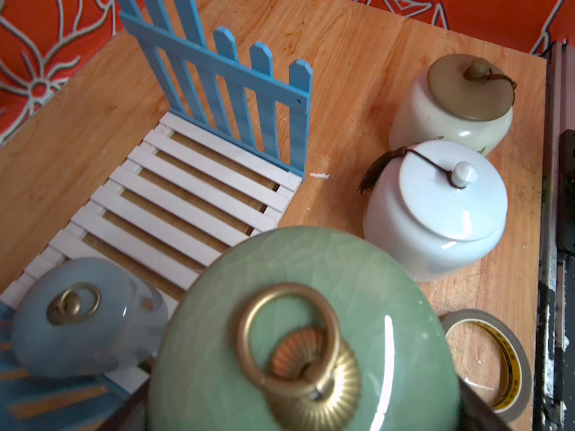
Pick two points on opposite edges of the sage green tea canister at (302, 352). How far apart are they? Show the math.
Actual span: about 7.7 cm
Edge pixels: (160, 352), (449, 352)
Apparent span = 449 - 160 = 289 px
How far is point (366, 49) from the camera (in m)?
0.50
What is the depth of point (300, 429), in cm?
6.3
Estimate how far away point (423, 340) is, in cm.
7.5
